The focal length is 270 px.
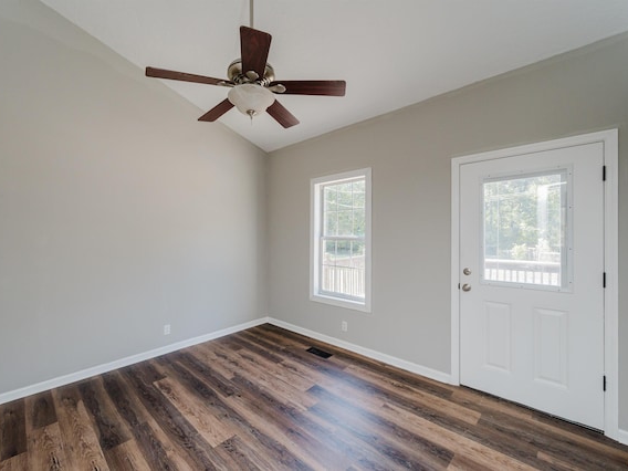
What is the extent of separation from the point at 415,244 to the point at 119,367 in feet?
11.2

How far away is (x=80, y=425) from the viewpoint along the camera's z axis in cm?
201

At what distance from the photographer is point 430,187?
279cm

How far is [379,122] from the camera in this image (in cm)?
316

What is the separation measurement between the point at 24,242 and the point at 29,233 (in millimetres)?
85

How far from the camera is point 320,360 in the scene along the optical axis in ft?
10.2

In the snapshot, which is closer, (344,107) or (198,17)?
(198,17)

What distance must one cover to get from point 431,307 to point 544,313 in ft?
2.79

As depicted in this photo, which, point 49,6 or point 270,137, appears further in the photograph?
point 270,137

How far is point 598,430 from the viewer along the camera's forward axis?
204cm

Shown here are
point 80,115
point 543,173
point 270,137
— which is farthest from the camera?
point 270,137

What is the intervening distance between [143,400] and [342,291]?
7.93 ft

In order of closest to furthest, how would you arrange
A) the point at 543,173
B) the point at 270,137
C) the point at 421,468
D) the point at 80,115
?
1. the point at 421,468
2. the point at 543,173
3. the point at 80,115
4. the point at 270,137

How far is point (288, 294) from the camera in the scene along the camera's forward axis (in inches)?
165

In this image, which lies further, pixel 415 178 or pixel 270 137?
pixel 270 137

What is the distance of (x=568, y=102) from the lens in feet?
7.01

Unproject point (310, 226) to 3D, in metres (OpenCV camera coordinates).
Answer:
(-0.06, -0.14, 3.91)

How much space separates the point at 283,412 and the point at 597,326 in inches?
95.0

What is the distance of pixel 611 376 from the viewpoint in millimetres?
2005

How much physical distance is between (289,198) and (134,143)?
2063mm

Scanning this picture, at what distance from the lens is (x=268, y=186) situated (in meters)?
4.47

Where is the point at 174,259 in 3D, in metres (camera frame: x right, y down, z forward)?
(-1.74, 0.29, 3.35)

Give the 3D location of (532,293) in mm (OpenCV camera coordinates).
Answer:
(1772, 470, 2304)
